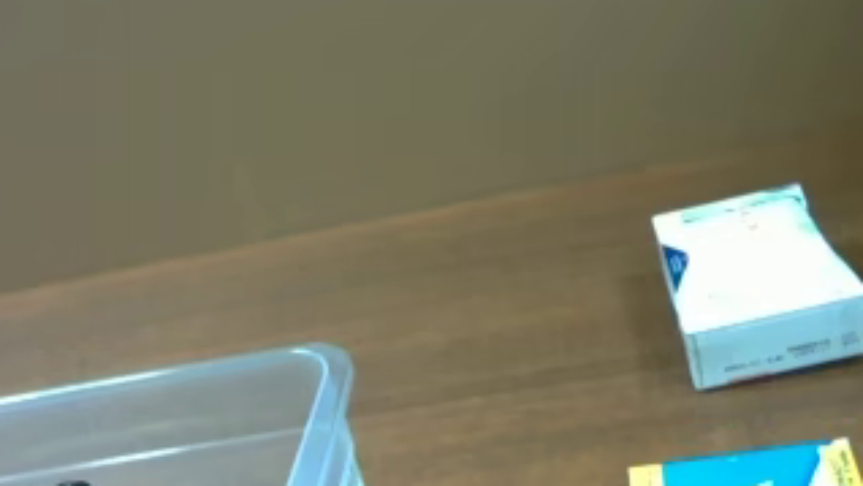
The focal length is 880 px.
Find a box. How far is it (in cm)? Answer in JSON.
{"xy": [766, 294], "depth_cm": 38.9}
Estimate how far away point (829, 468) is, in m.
0.305
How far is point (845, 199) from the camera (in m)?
0.530
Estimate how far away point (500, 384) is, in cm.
43.6
